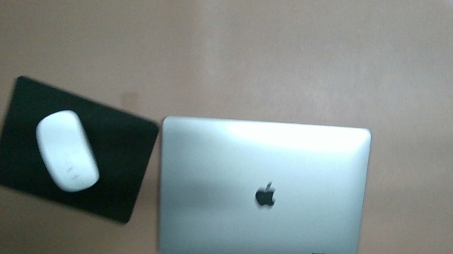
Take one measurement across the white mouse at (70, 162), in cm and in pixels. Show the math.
Physical size ≈ 11.1 cm
Endpoints: (51, 114), (81, 190)
Apparent size = √((81 − 51)² + (190 − 114)²) = 82 px
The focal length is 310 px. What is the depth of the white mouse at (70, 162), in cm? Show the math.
Distance = focal length × physical size ÷ apparent size = 310 × 11.1 ÷ 82 = 42.0 cm
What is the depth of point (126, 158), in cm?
44.5
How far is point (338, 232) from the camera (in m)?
0.473
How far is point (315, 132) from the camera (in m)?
0.453
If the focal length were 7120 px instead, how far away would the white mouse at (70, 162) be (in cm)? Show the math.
Distance = focal length × physical size ÷ apparent size = 7120 × 11.1 ÷ 82 = 963.8 cm
